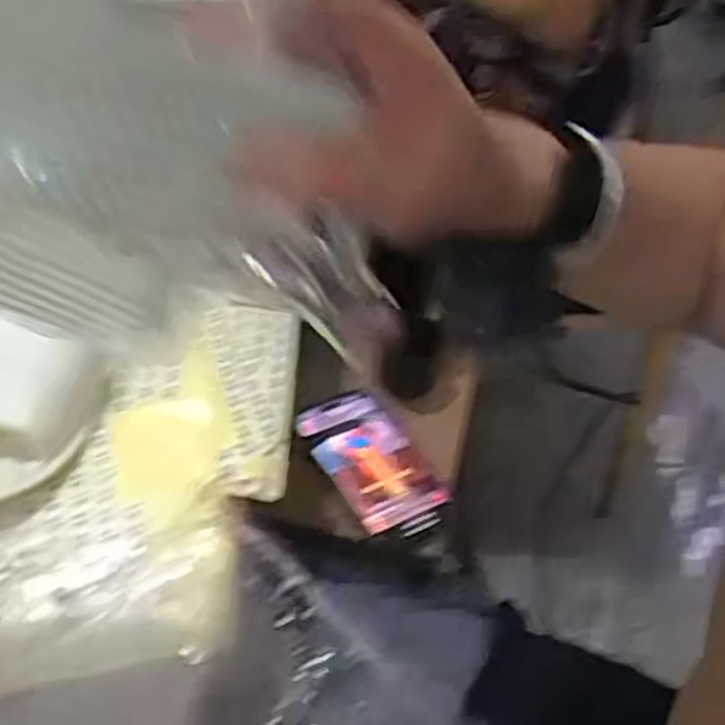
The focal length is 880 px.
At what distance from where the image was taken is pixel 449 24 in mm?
950

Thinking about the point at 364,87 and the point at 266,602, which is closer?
the point at 364,87

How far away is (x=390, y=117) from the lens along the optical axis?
0.906 ft

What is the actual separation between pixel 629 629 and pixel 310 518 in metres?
0.75

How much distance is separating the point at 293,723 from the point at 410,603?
178 mm

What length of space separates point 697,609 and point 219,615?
1.05 metres

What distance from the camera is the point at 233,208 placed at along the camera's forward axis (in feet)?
0.94

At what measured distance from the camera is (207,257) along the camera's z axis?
314mm

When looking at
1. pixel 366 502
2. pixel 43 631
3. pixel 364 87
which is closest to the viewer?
pixel 364 87

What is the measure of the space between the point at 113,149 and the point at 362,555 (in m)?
0.50

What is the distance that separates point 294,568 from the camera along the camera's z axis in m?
0.45

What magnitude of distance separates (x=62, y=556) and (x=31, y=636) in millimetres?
50

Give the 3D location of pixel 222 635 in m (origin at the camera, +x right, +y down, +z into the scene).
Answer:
(-0.069, 0.135, 0.434)

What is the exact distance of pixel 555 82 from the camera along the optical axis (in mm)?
1058

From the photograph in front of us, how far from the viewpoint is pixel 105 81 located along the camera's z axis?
239mm

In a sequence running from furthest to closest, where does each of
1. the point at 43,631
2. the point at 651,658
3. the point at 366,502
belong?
the point at 651,658
the point at 366,502
the point at 43,631

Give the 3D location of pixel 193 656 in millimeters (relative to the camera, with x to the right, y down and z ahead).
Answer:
(-83, 144, 430)

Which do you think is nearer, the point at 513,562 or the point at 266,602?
the point at 266,602

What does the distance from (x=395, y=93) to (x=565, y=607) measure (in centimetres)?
112.6

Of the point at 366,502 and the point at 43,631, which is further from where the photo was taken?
the point at 366,502

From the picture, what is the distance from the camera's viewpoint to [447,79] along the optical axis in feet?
0.93

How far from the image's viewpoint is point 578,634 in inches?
49.58

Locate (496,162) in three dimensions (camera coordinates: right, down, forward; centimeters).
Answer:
(5.1, -7.6, 33.1)
